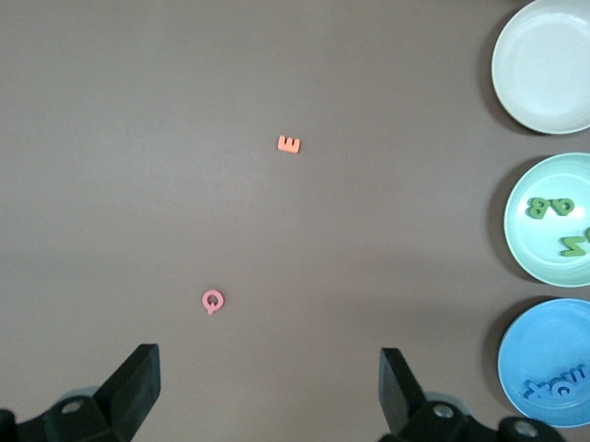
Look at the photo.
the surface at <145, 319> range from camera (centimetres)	59.6
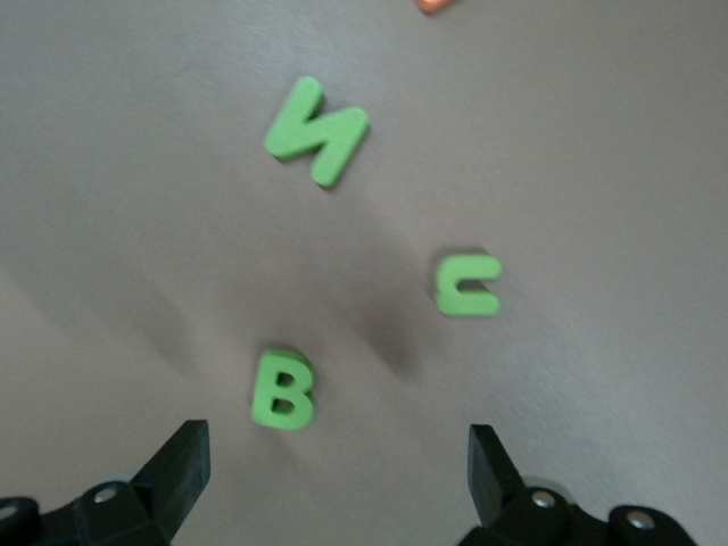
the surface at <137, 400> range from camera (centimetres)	19.3
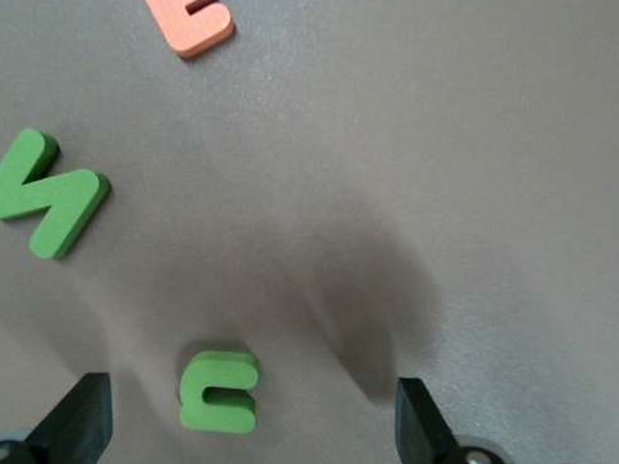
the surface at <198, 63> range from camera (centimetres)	14.6
